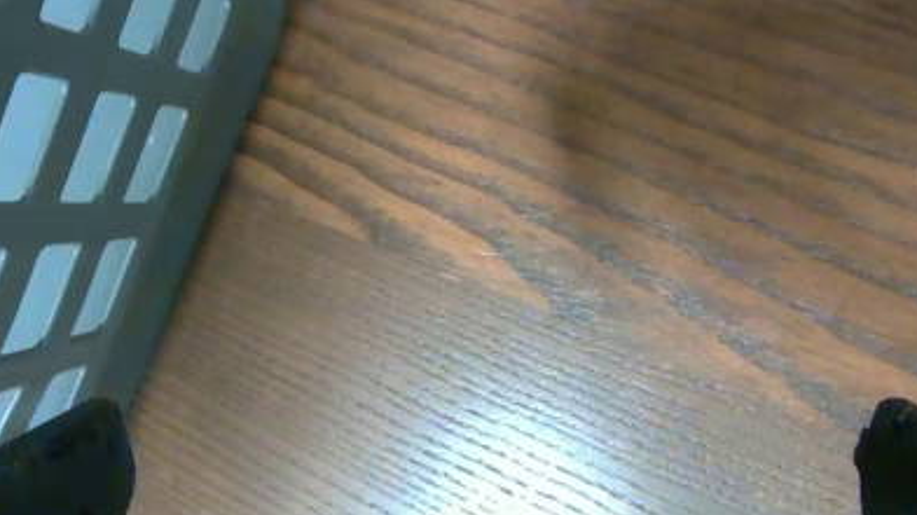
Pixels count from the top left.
Before grasping the grey basket at (10, 8), does the gripper need to go left?
1: Yes
2: No
1: Yes
Estimate how far from the lens the grey basket at (10, 8) is.
1: 5 in
2: 3 in
1: 5 in
To line the tool tip up with the grey basket at (10, 8), do you move up or down in the image?
1: up
2: down
1: up
